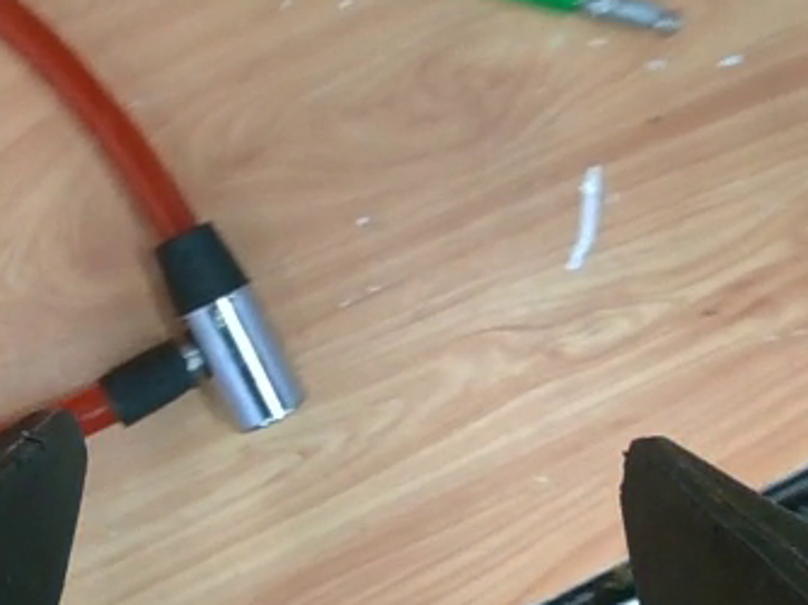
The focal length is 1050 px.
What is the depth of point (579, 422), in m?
0.342
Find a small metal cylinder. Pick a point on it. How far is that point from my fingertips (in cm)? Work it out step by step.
Where the fingertips would meet: at (350, 453), depth ≈ 14.9 cm
Small metal cylinder: at (247, 366), depth ≈ 30.1 cm
Forward = object depth − fingertip depth = 30.1 − 14.9 = 15.2 cm
Right of the fingertips ≈ -3.0 cm
Down from the fingertips ≈ -0.6 cm
Total distance = √(forward² + right² + down²) = √(15.2² + (-3.0)² + (-0.6)²) = 15.5 cm
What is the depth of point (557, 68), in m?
0.332
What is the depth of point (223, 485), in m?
0.324
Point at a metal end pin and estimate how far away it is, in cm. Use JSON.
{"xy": [610, 3], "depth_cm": 32.4}
